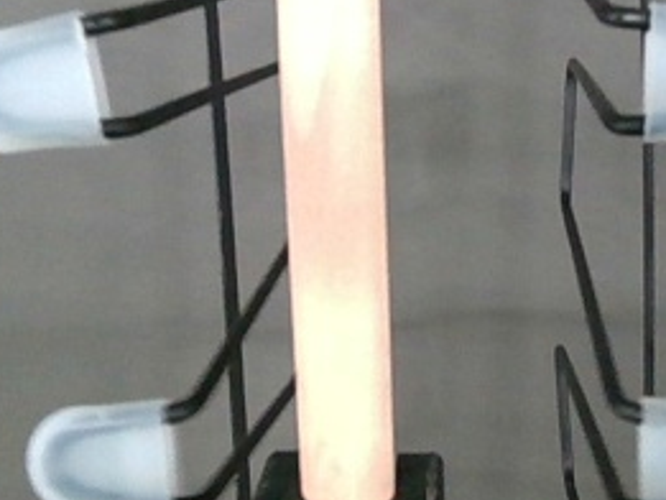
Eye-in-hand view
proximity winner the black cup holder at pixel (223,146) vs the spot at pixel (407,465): the spot at pixel (407,465)
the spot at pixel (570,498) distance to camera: 40 cm
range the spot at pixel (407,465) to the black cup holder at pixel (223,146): 23 cm
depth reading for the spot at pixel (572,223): 37 cm
